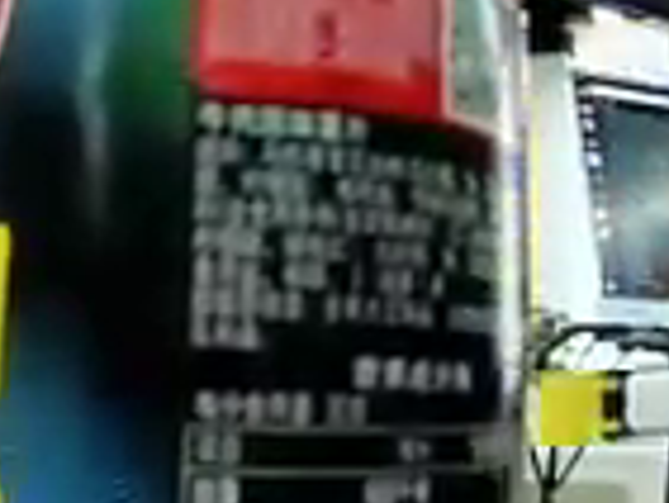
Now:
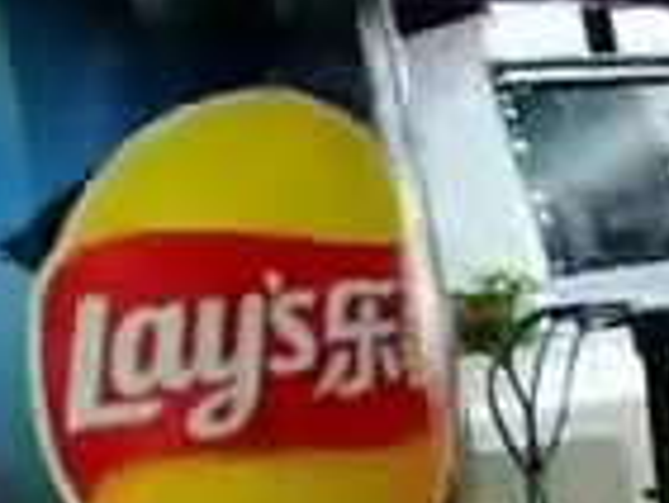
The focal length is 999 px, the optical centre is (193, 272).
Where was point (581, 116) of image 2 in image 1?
[657, 143]
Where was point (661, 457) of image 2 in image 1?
out of view
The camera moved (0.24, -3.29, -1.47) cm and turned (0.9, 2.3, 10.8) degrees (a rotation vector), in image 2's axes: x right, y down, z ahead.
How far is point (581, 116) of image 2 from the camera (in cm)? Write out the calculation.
Match in image 1: (657, 143)
Lens distortion: too large to triangulate
Depth by eye ≈ 88.9 cm
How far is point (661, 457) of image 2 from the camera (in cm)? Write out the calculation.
Match in image 1: out of view, so can't triangulate
Depth by eye ≈ 83.2 cm
